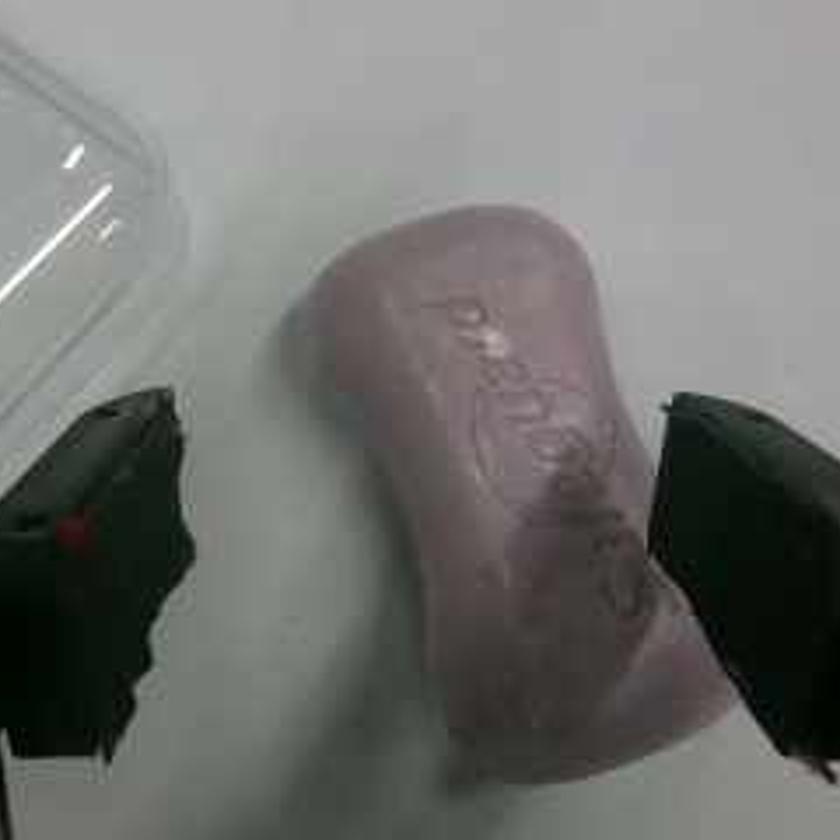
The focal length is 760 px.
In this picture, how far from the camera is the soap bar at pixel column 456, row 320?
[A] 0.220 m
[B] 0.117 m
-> [B]
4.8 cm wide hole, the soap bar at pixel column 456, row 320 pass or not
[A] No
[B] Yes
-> [B]
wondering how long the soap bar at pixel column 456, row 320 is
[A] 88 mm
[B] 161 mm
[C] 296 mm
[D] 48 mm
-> [A]
